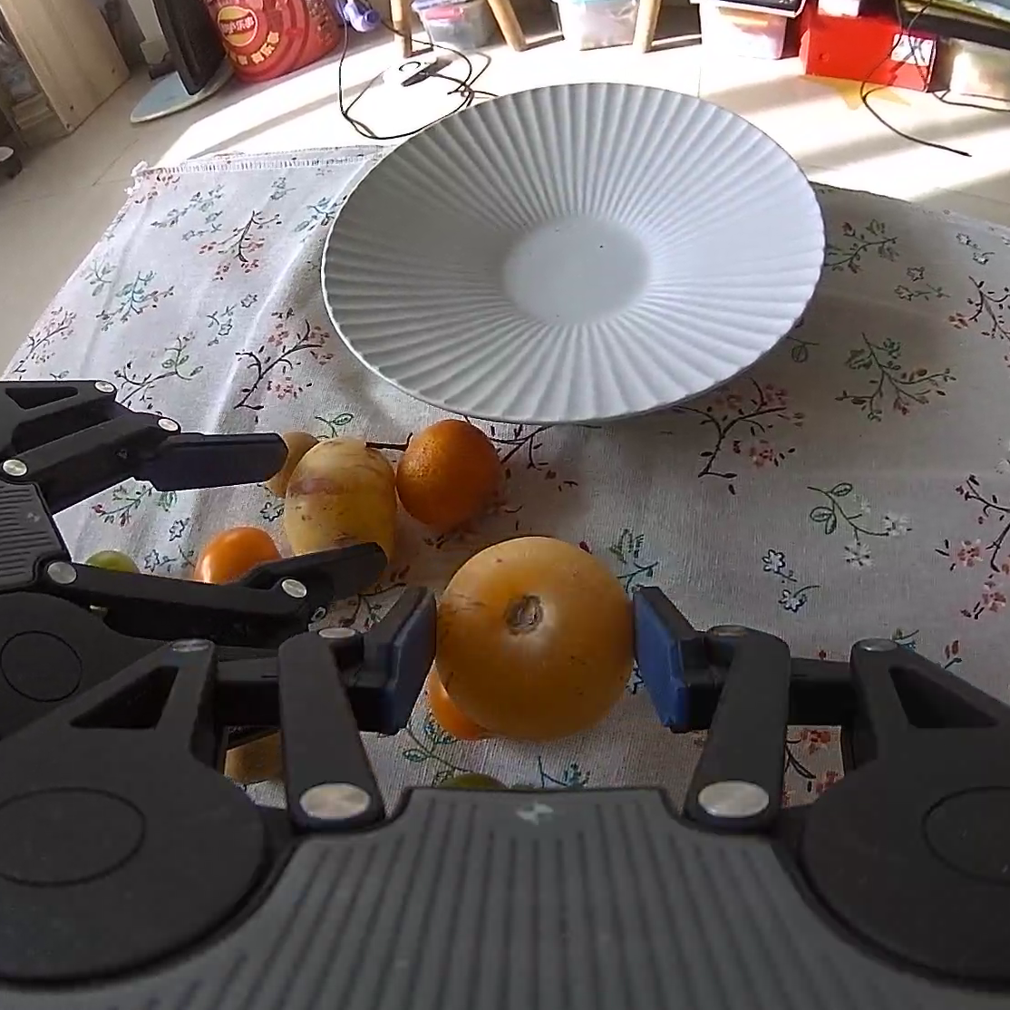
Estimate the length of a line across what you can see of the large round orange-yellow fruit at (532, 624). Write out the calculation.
Physical size: about 4.5 cm
Endpoints: (525, 742), (538, 535)
Size in the image = sqrt((538 - 525)^2 + (742 - 535)^2) = 207 px
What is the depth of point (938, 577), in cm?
20.3
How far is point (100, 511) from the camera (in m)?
0.26
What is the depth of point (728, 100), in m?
0.91
